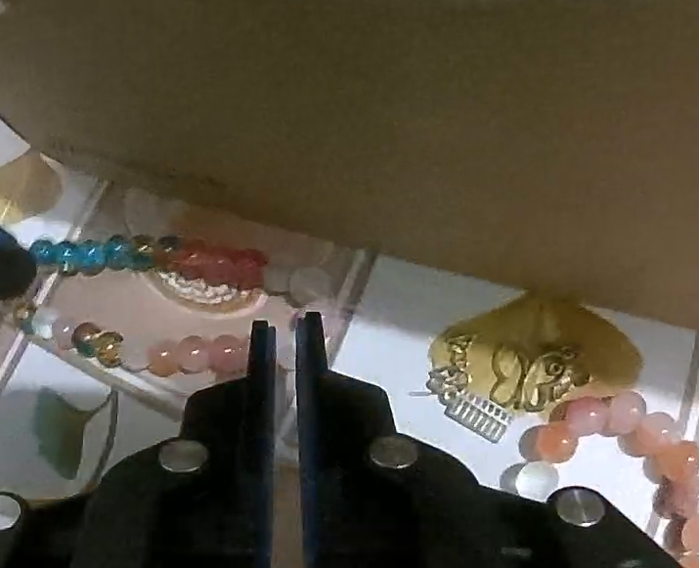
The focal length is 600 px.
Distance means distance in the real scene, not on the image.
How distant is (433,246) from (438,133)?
0.173ft

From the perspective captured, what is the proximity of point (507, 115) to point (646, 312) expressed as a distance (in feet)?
0.27

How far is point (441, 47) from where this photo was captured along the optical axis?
3.23 inches

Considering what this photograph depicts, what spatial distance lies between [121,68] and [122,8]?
0.082 feet

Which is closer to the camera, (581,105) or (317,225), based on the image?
(581,105)

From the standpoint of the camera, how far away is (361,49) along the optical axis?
0.09 metres

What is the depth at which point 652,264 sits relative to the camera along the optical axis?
12.1 cm

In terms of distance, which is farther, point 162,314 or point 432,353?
point 162,314

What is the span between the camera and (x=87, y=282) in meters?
0.19

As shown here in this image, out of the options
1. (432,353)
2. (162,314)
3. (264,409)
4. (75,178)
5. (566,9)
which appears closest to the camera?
(566,9)

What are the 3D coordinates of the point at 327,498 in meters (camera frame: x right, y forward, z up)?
(-0.002, 0.082, -0.031)

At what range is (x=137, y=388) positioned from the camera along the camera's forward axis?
0.17m

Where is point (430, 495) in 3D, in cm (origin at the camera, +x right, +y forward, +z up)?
(1.1, 7.8, -2.9)

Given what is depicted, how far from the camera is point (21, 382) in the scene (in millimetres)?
182

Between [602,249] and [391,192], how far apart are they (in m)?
0.05

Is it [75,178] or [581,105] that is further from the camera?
[75,178]

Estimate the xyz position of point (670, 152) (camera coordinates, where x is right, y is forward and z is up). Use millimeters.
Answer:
(53, 86, 19)

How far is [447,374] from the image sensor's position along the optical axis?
0.16 metres

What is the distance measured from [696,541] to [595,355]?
0.06 meters

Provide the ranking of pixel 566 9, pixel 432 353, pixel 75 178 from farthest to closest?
1. pixel 75 178
2. pixel 432 353
3. pixel 566 9

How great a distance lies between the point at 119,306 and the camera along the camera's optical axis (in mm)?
186

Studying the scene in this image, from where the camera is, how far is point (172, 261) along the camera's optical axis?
184 millimetres
